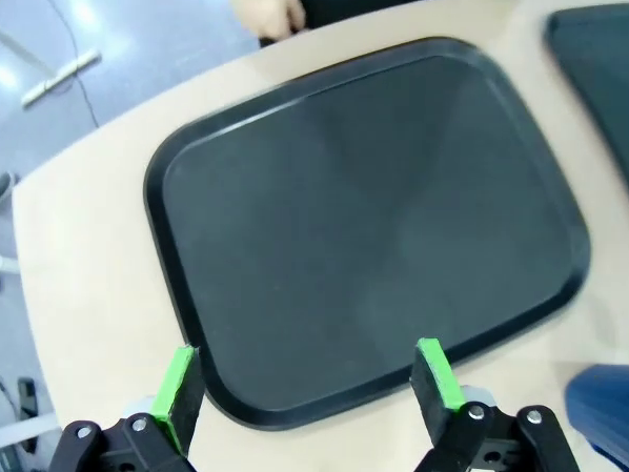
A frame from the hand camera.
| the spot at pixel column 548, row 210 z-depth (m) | 0.285 |
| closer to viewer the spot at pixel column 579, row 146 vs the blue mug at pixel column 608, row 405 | blue mug at pixel column 608, row 405 |
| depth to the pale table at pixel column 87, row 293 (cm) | 31.1 |
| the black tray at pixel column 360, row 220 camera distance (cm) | 29.8 |
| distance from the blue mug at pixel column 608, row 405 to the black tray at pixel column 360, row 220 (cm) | 24.0 |
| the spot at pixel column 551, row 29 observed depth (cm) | 31.3 |
